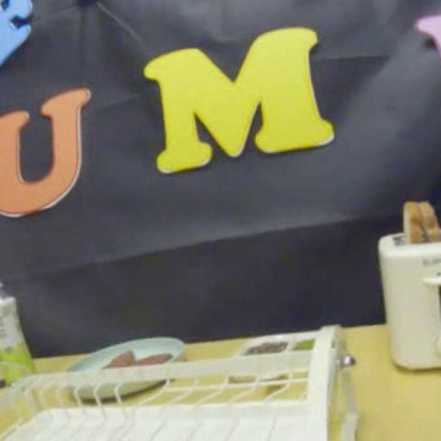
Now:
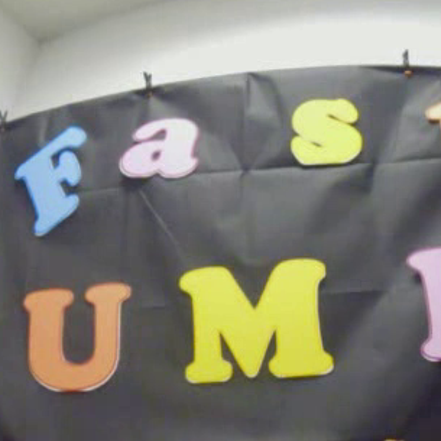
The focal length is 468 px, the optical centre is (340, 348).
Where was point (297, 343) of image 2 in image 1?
[287, 113]
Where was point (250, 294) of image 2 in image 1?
[228, 69]
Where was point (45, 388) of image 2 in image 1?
[3, 216]
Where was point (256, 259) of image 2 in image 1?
[233, 36]
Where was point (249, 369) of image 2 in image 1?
[232, 147]
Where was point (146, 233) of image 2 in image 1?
[106, 38]
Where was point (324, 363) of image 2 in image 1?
[322, 132]
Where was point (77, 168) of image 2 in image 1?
[28, 3]
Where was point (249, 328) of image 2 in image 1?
[228, 104]
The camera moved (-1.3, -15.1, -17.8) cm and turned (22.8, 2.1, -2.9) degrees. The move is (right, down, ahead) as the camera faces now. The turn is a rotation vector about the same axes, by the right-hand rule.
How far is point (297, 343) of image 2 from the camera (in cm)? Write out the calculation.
Same point in image 1: (287, 113)
Lens distortion: too large to triangulate
Depth by eye ≈ 107.3 cm
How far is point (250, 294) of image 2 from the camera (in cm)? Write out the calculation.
Same point in image 1: (228, 69)
Lens distortion: too large to triangulate
Depth by eye ≈ 108.6 cm
